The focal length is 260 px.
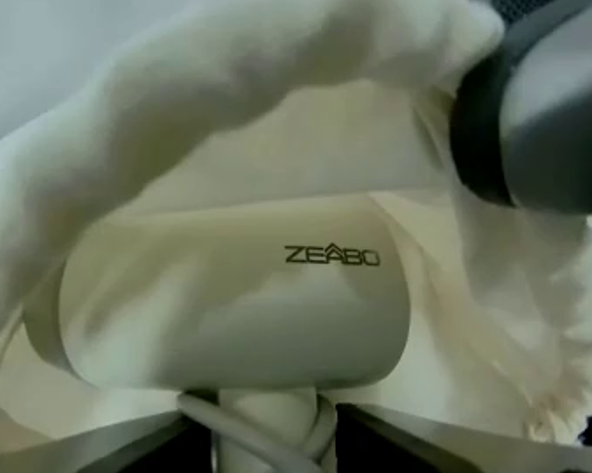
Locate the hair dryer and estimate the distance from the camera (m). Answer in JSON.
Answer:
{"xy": [236, 305], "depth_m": 0.066}

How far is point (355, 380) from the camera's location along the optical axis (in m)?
0.071

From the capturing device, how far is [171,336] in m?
0.062

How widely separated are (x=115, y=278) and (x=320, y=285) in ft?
0.184

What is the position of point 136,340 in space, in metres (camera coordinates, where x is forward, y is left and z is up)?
(0.060, 0.043, -0.027)

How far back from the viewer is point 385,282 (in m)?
0.073

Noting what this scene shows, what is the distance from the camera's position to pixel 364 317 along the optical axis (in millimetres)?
70

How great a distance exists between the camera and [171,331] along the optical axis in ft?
0.205

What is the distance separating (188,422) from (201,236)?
55mm

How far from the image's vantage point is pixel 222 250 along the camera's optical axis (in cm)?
6.9

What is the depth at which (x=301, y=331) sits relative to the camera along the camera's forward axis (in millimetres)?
67

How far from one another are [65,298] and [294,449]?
7.9 cm

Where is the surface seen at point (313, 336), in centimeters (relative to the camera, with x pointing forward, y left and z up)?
(6.8, -0.5, -2.7)

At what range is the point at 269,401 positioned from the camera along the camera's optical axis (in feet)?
0.216
